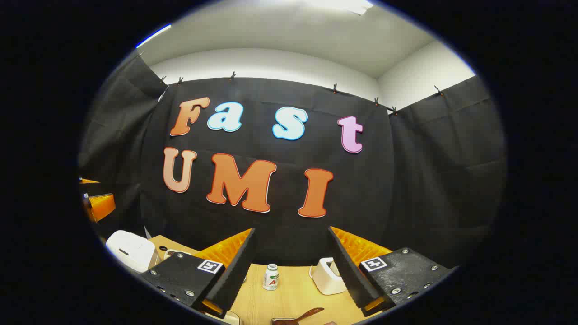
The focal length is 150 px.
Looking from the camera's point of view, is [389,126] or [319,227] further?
[389,126]

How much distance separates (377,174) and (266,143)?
2.502ft

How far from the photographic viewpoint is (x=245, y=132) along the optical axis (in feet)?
2.585

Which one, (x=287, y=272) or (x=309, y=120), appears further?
(x=309, y=120)

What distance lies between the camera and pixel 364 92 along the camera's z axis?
1.424 m

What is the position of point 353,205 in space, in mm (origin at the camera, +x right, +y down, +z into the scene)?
(384, 276, 797)

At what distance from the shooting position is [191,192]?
2.230 feet

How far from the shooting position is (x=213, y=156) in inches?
28.60

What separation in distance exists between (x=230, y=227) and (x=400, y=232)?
104.4 centimetres

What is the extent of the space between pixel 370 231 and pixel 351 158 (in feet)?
1.903

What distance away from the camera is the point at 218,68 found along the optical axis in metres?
1.024

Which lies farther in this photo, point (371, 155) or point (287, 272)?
point (371, 155)

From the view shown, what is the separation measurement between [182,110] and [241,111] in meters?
0.459

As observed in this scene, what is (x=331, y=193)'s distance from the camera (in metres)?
0.794

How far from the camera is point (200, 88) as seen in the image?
768 mm

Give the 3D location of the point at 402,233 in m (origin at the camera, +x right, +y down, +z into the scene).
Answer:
(0.711, 0.485, 0.614)

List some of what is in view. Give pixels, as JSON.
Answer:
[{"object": "small bottle", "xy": [271, 276]}, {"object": "wooden spoon", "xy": [300, 316]}, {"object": "white holder", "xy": [327, 275]}]

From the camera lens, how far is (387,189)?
2.794 feet
